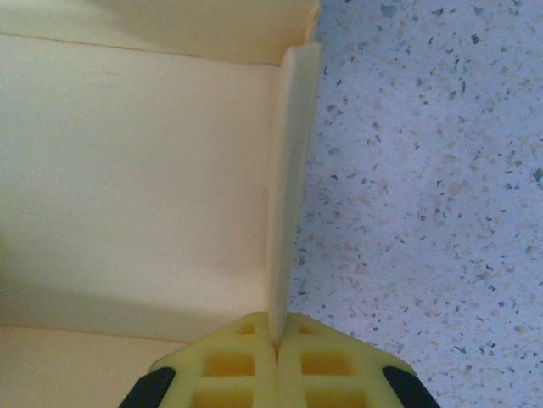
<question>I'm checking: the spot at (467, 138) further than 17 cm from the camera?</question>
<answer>nope</answer>
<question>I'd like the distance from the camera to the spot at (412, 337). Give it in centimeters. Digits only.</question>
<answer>12.4</answer>
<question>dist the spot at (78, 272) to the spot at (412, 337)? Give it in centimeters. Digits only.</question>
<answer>12.3</answer>
